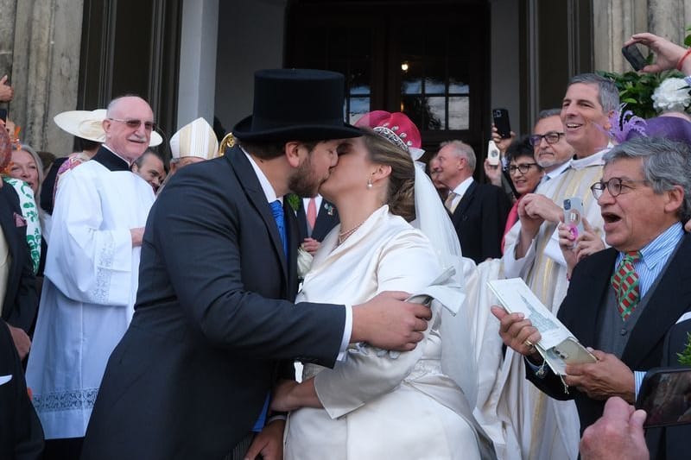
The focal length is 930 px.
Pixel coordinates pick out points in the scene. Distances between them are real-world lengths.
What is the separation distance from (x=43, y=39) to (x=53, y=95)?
1.44 feet

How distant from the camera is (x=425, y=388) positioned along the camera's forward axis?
2926 mm

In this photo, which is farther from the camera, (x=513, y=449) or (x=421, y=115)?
(x=421, y=115)

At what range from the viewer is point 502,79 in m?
11.6

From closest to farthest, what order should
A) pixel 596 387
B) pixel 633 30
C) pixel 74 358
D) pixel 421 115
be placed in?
pixel 596 387, pixel 74 358, pixel 633 30, pixel 421 115

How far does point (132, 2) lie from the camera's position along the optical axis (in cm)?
798

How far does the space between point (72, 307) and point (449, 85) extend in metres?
8.26

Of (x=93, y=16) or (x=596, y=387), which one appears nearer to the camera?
(x=596, y=387)

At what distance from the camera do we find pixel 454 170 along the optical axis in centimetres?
752

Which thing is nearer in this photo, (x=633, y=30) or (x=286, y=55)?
(x=633, y=30)

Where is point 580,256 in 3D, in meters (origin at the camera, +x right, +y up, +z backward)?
(1.08, -0.12, -4.29)

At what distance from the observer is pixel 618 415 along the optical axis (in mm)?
2061

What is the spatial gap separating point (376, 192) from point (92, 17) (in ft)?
16.2

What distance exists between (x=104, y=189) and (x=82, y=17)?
3025 mm

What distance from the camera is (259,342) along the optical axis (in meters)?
2.51

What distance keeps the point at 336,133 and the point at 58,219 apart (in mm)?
2292

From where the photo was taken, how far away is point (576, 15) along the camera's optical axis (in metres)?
7.26

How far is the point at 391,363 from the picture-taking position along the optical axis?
2.69 metres

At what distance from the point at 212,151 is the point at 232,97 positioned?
6257 millimetres

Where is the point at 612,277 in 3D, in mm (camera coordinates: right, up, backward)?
(992, -176, -3443)

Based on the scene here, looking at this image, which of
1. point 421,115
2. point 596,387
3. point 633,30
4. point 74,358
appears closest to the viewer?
point 596,387

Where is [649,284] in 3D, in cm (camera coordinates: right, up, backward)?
(108, -19, -330)

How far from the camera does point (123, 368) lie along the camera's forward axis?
2.71 meters
